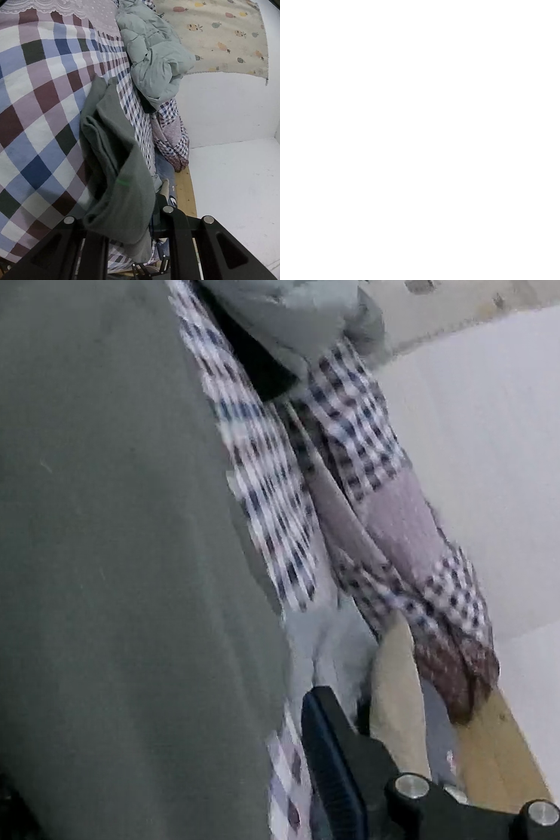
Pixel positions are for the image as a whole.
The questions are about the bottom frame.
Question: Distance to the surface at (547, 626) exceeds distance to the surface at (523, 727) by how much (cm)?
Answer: 39.1

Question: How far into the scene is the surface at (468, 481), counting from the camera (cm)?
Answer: 140.9

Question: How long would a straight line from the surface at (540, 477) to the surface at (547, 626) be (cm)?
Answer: 54.5

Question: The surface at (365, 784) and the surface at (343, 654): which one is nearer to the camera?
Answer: surface at (365, 784)

